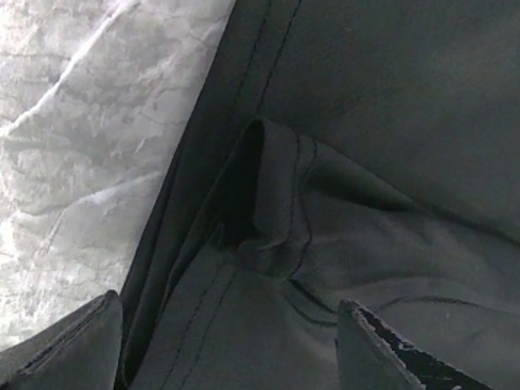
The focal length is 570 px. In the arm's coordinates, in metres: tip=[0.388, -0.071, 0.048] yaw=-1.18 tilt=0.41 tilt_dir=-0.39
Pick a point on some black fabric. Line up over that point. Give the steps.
Black fabric: pixel (487, 69)
Going straight down, the gripper lands at: (200, 245)
Gap right in the image ≈ 0.088 m
Gap up in the image ≈ 0.048 m
Image right, in the arm's axes = (cos(yaw), sin(yaw)) = (cos(-1.18), sin(-1.18)) = (0.381, -0.925)
Image up, in the arm's axes = (-sin(yaw), cos(yaw)) = (0.925, 0.381)
Move = gap right × image right + gap up × image up = 0.088 × (0.381, -0.925) + 0.048 × (0.925, 0.381) = (0.078, -0.063) m
New position = tip + move = (0.388, -0.071) + (0.078, -0.063) = (0.466, -0.134) m
Length of the move = √(0.078² + (-0.063)²) = 0.100 m
Lined up before moving (within 0.02 m)? 0.100 ≥ 0.02, so no
